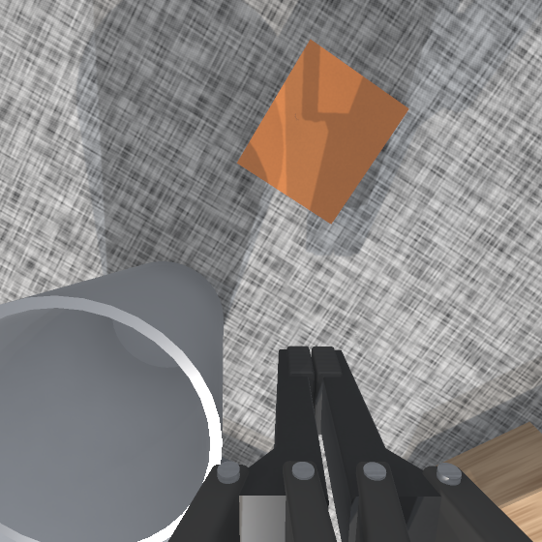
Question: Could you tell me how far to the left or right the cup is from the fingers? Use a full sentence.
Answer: The sideways correction needed to align the end effector with the cup is 3.0 inches to the left.

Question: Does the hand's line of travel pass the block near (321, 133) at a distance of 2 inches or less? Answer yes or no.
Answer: No

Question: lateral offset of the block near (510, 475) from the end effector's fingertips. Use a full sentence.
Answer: The left/right displacement of the block near (510, 475) relative to the tool tip is 3.6 inches to the right.

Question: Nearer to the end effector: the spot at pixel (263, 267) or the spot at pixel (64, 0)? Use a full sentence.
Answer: Comparing the spot at pixel (64, 0) with the spot at pixel (263, 267), the fingertips are nearer to the spot at pixel (263, 267).

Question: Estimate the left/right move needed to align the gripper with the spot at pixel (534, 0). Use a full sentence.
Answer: In the left-right direction, the spot at pixel (534, 0) is displaced from the claw by 3.5 inches to the right.

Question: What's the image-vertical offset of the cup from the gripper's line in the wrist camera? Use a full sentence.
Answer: The up/down offset of the cup from the tool axis, in the gripper's frame, is 0.8 inches down.

